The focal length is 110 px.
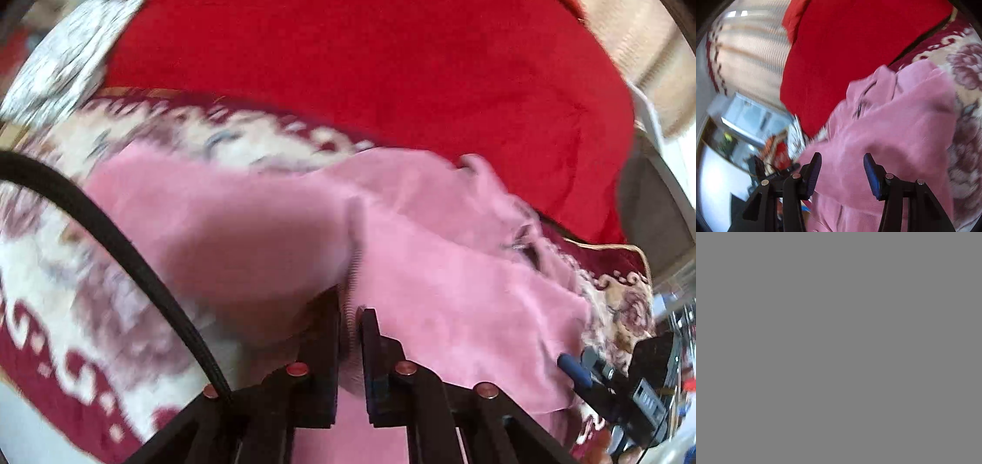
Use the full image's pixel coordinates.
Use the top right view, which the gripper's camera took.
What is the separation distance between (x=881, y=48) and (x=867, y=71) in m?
0.105

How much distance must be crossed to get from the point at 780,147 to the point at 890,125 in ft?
3.456

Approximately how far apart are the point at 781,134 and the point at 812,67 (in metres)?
0.809

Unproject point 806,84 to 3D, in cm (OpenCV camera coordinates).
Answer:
(-20.8, -25.1, 62.2)

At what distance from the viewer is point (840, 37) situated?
34.3 cm

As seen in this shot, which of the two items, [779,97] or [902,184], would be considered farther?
[779,97]

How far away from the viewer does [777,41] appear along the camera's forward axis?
620 millimetres

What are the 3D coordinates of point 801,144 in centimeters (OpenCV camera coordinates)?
(-33.3, 16.0, 87.0)

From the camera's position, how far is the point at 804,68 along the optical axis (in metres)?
0.563

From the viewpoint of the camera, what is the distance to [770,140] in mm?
914

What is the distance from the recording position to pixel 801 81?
0.643 m

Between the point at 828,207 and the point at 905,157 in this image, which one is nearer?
the point at 905,157

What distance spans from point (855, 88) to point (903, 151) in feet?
0.779

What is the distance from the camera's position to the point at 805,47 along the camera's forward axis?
472 mm

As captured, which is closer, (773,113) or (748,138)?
(748,138)

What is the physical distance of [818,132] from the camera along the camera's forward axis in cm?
72.9

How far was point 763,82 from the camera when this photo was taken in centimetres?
99.2
